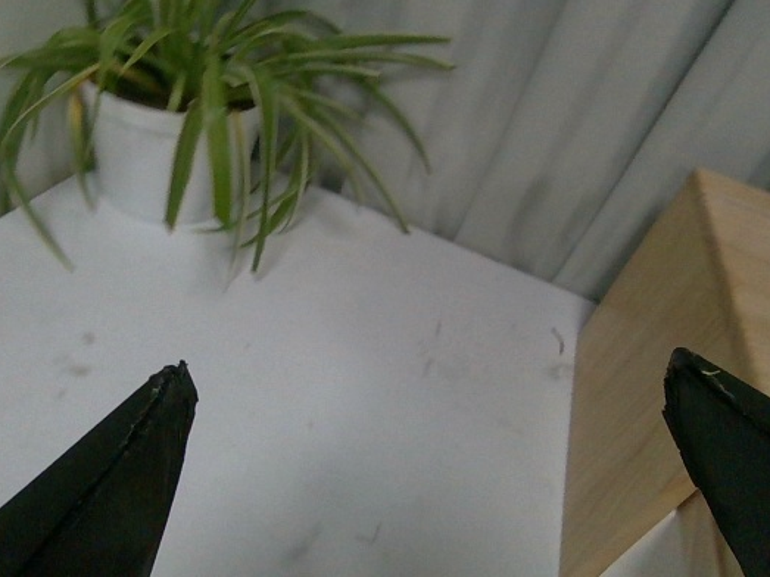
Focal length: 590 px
Input: Need the left-right offset of the white pot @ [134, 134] wrt the fingertips.
Output: Left: 19.6 centimeters
Input: Along the gripper's pointing direction, would the white pot lie beyond a 90 centimeters advance? Yes or no?
Output: No
